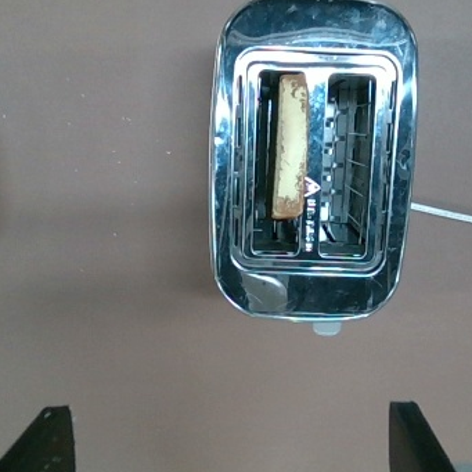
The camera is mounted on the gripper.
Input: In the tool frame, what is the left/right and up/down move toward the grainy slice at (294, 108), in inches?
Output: right: 1.3 inches, then up: 4.4 inches
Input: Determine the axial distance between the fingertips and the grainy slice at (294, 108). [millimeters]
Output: 244 millimeters
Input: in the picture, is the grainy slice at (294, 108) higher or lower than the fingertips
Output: higher
